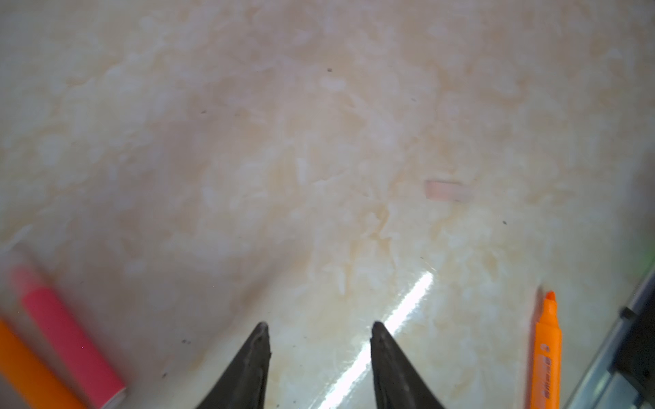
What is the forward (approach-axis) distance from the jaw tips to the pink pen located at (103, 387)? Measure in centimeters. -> 3.1 centimeters.
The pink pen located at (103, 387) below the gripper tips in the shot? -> Yes.
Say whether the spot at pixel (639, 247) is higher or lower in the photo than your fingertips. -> Higher.
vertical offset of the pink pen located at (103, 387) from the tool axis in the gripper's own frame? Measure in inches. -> Down by 3.7 inches.
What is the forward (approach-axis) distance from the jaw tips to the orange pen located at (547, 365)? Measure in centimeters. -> 4.6 centimeters.
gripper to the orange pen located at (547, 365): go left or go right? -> Right.
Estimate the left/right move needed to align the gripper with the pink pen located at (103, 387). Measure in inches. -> Left by 5.9 inches.
